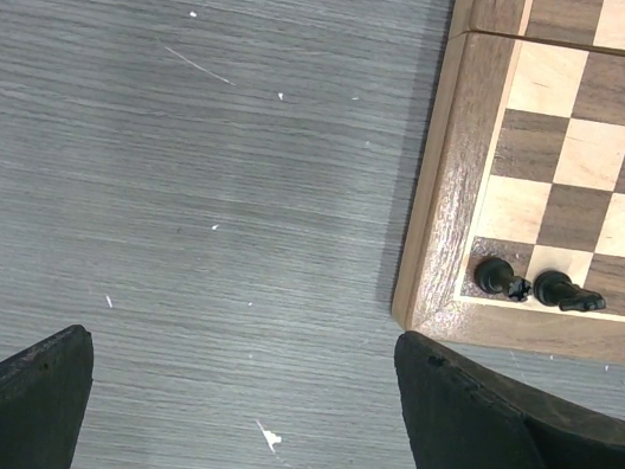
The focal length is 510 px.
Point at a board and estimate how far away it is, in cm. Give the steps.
Position in the image: (591, 142)
Endpoints: (571, 355), (609, 54)
Apparent size = sqrt((609 - 571)^2 + (355 - 54)^2) = 303 px
Real size: about 14.4 cm
Depth = focal length * real size / apparent size = 510 * 14.4 / 303 = 24.2 cm
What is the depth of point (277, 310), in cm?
27.9
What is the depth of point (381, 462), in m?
0.304
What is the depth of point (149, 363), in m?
0.284
